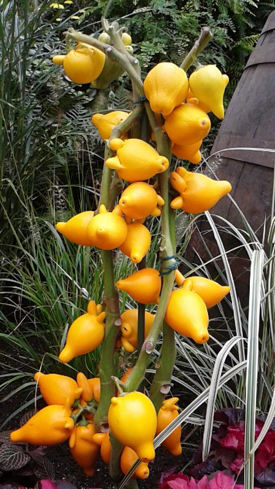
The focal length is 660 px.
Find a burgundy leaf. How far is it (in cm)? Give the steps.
Pixel: (205, 468)
Opposite edges: (189, 474), (220, 463)
Size in the image = √((220 - 189)² + (474 - 463)²) = 33 px
Actual size ≈ 3.9 cm
Depth = focal length × actual size / size in the image = 660 × 3.9 / 33 = 78.0 cm
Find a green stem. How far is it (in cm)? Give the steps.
Pixel: (110, 316)
Opposite edges: (98, 428), (107, 149)
Size in the image = √((107 - 98)² + (428 - 149)²) = 279 px
Actual size ≈ 29.7 cm
Depth = focal length × actual size / size in the image = 660 × 29.7 / 279 = 70.3 cm
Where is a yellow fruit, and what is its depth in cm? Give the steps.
Pixel: (134, 423)
Opposite edges: (124, 395), (148, 461)
Size in the image = √((148 - 124)² + (461 - 395)²) = 70 px
Actual size ≈ 6.6 cm
Depth = focal length × actual size / size in the image = 660 × 6.6 / 70 = 62.2 cm
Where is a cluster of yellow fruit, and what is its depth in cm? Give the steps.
Pixel: (85, 430)
Opposite edges: (38, 411), (180, 439)
Size in the image = √((180 - 38)² + (439 - 411)²) = 145 px
Actual size ≈ 16.0 cm
Depth = focal length × actual size / size in the image = 660 × 16.0 / 145 = 72.8 cm
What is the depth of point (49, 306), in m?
1.088
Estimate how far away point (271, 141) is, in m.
1.094
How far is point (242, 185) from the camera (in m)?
1.126
